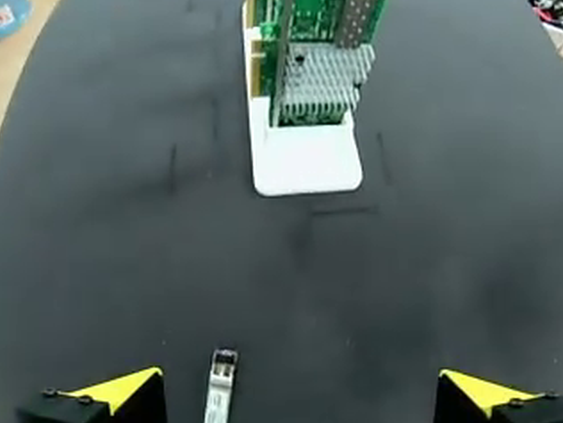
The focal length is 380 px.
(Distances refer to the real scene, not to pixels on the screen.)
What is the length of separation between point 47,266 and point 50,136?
120 mm

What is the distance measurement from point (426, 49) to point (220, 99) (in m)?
0.227

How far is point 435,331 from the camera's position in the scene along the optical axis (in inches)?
9.32

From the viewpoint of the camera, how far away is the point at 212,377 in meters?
0.211

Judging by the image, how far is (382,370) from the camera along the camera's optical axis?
0.736 ft

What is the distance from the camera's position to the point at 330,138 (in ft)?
0.950

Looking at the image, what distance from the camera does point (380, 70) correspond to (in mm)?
333

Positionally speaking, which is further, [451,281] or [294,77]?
[451,281]

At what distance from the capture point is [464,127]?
314mm

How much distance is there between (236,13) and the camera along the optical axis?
35.7cm

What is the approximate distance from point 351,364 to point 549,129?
1.090 ft

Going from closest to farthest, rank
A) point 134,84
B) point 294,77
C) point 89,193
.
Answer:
point 294,77 → point 89,193 → point 134,84

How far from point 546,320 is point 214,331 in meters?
0.262

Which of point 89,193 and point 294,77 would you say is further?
point 89,193

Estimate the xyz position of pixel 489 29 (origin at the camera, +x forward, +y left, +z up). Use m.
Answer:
(0.390, -0.263, 0.241)

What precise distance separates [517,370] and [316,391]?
15.9 cm

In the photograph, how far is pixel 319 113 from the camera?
0.244 m

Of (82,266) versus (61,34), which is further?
(61,34)

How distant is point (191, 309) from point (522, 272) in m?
0.258

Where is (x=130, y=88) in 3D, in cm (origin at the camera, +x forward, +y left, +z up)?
(30.6, 13.5, 11.2)

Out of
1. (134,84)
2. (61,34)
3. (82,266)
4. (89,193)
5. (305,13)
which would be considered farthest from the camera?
(61,34)

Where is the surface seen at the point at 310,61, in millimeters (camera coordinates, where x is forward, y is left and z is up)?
(199, -16, 85)

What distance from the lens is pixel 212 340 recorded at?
0.741 feet
